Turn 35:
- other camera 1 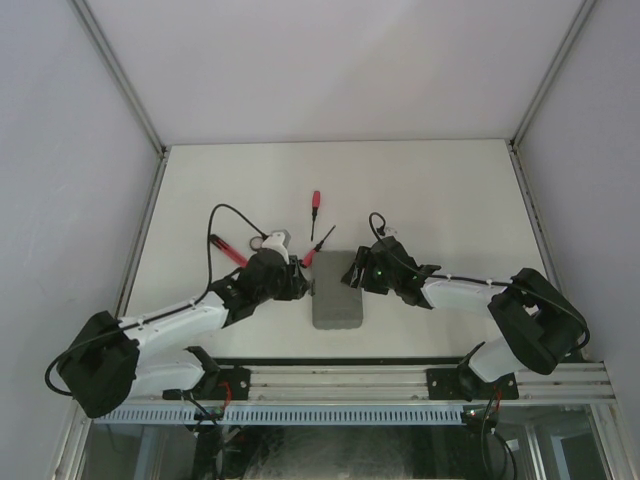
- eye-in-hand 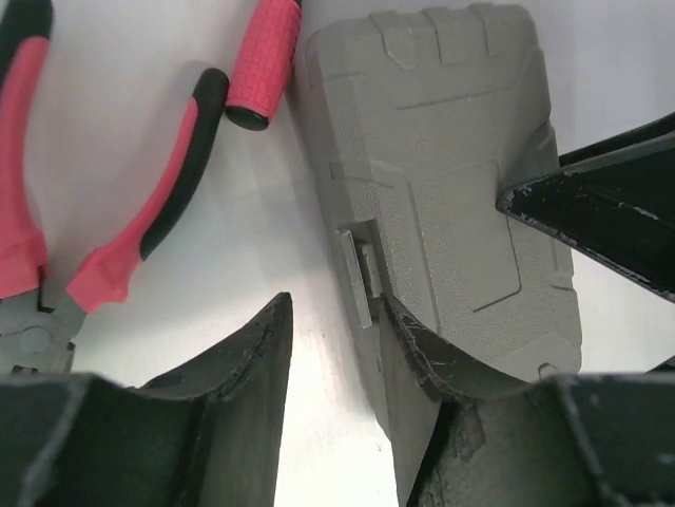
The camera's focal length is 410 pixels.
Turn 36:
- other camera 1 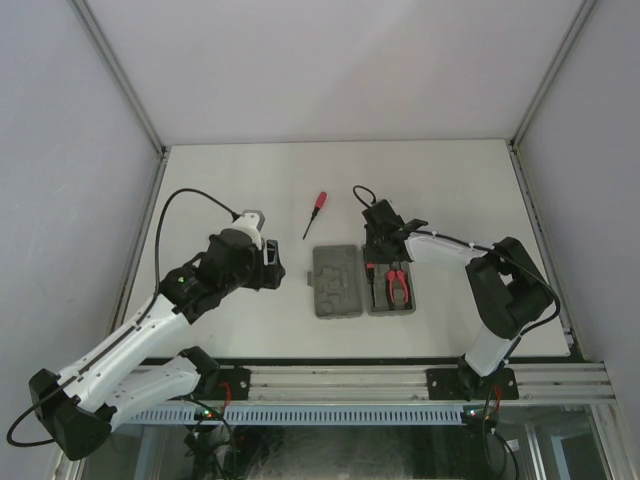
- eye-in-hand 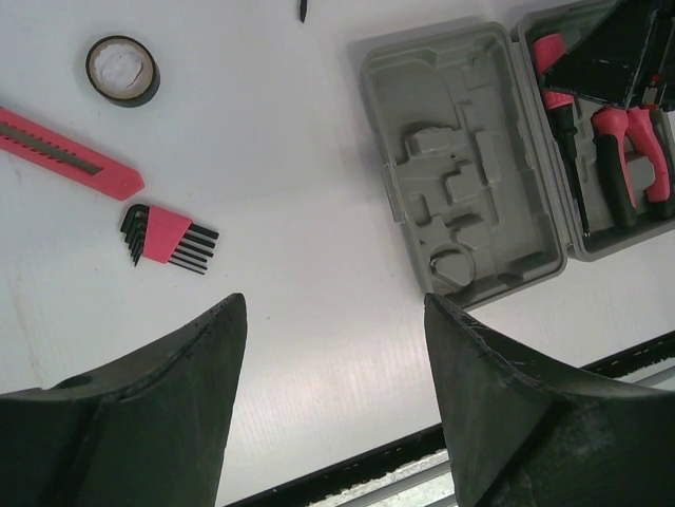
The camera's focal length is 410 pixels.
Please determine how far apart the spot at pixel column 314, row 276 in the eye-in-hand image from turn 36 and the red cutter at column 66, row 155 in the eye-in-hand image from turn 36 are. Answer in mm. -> about 180 millimetres
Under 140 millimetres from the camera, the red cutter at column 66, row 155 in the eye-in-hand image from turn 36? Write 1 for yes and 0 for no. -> 0
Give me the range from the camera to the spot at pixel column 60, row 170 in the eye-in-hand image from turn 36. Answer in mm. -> about 257 millimetres
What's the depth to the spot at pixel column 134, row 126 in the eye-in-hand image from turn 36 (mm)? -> about 274 millimetres
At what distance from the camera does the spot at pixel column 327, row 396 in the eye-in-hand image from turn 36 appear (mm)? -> about 310 millimetres
